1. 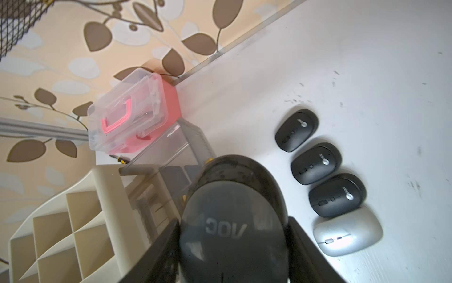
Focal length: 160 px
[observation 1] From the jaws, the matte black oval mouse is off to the right as seen in the photo.
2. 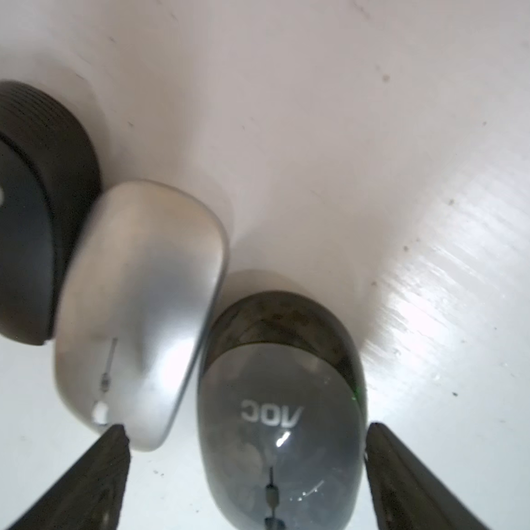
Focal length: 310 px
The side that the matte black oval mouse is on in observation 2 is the left.
